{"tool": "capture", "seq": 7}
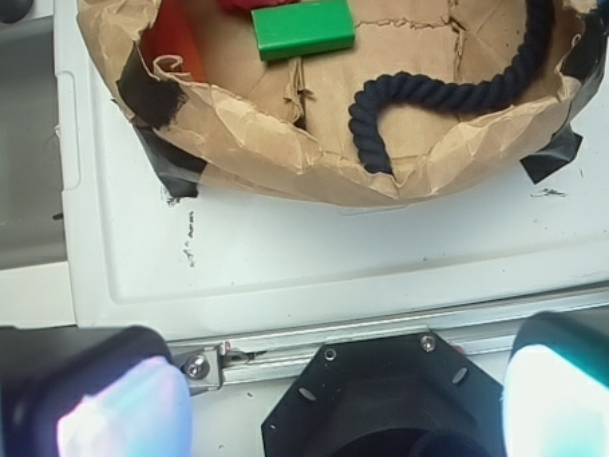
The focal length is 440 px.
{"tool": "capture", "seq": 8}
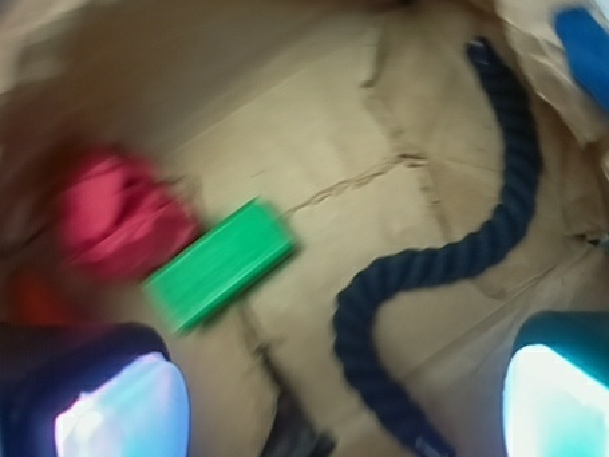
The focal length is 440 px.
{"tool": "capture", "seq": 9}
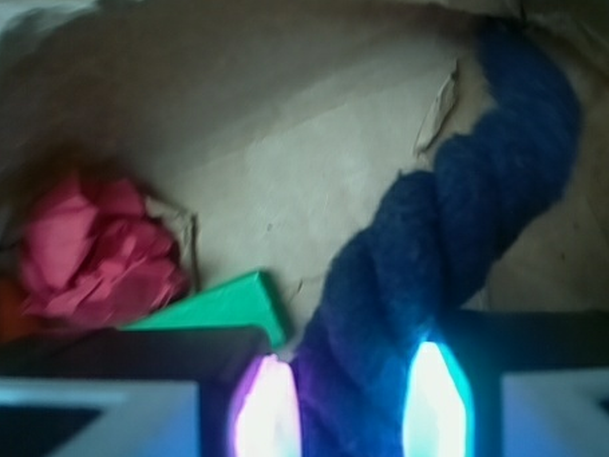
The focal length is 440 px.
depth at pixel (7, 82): 0.11 metres.
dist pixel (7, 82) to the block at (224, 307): 0.10 metres.
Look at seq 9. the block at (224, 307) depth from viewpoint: 0.17 metres.
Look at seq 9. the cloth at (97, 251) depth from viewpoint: 0.15 metres.
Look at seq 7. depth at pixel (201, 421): 0.31 metres.
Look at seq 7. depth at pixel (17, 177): 0.38 metres.
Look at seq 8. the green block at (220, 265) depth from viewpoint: 0.20 metres.
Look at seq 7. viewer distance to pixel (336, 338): 0.29 metres.
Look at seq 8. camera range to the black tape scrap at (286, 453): 0.20 metres.
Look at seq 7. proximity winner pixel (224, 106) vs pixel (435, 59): Pixel (224, 106).
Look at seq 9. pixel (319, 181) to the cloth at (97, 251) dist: 0.08 metres.
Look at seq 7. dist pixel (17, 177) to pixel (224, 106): 0.30 metres.
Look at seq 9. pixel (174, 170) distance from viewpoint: 0.19 metres.
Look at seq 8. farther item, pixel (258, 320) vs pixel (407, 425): Pixel (258, 320).
